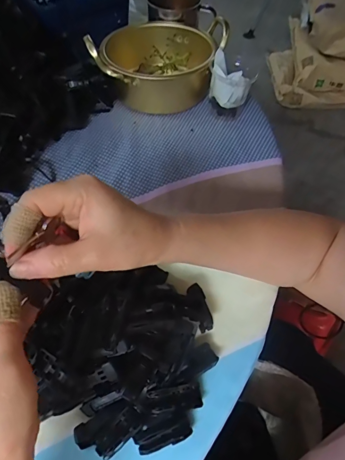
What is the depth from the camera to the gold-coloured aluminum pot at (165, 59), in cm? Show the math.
Opposite edges: (83, 41), (229, 28)
Actual span across the view ≈ 22.6 cm
Span in the image = √((229 - 83)² + (41 - 28)²) = 147 px
Focal length ≈ 360 px
Depth = focal length × actual span / span in the image = 360 × 22.6 / 147 = 55.3 cm
